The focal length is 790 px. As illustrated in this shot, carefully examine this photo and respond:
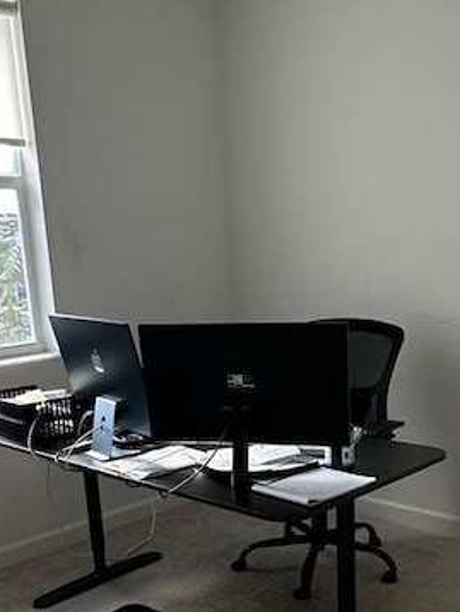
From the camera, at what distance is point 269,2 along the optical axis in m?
4.11

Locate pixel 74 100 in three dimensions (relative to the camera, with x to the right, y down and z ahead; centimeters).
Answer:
(-66, -86, 373)

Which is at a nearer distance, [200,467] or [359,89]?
[200,467]

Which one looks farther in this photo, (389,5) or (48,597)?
(389,5)

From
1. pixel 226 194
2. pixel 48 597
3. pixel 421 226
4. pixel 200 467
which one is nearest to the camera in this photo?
pixel 200 467

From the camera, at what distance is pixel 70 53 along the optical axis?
3.73 m

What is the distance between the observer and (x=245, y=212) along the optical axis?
433 centimetres

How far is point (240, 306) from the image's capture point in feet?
14.4

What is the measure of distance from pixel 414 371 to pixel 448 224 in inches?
26.1

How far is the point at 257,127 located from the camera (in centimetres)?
423

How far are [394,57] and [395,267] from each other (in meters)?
0.87

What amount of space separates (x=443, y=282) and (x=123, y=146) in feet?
5.26

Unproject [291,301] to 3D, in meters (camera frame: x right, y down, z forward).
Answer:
(0.32, 0.00, 4.13)

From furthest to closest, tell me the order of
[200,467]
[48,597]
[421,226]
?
1. [421,226]
2. [48,597]
3. [200,467]

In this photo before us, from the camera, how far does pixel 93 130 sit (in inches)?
150

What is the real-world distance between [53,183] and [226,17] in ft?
4.40

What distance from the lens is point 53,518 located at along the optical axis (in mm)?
3628

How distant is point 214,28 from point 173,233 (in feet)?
3.46

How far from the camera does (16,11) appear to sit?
11.7ft

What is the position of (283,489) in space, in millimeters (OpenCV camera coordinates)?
(146, 507, 2122)

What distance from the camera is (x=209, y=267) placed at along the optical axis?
14.1 feet

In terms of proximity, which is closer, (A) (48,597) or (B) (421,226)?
(A) (48,597)

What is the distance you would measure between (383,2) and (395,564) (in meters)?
2.39
